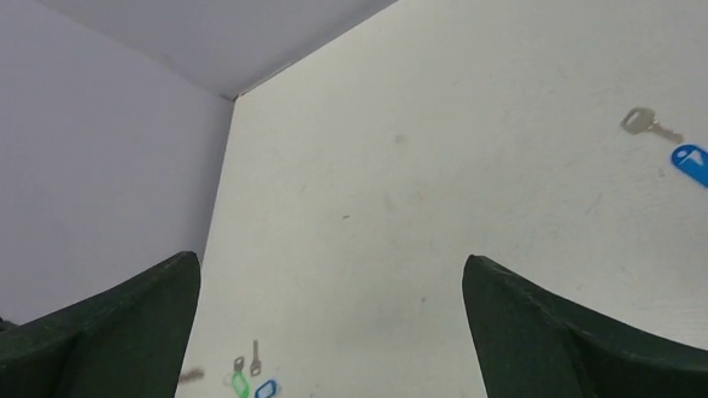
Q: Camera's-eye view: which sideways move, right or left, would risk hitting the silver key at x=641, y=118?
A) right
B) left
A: A) right
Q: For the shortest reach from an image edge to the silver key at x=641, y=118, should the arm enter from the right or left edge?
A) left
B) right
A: B) right
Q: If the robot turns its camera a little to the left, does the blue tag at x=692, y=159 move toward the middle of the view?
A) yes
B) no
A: B) no
